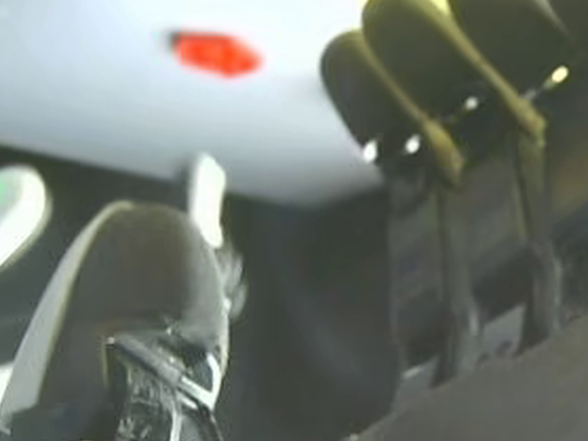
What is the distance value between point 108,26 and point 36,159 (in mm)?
344

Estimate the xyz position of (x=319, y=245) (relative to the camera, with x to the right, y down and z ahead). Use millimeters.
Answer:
(27, 27, 729)

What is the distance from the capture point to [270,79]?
0.45 meters

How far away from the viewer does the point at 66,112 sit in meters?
0.59

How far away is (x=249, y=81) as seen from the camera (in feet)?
1.52

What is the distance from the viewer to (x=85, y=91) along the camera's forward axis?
0.54m

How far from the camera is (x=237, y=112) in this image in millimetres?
528

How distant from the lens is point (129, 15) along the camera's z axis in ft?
1.32

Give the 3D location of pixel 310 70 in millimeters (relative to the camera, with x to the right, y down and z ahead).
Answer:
(11, -92, 432)

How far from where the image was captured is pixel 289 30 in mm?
383

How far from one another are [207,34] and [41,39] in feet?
0.36

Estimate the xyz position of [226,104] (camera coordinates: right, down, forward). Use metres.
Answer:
(-0.046, -0.082, 0.511)

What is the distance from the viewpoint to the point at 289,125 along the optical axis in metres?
0.53

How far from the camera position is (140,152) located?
2.209 ft

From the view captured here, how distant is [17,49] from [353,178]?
11.68 inches
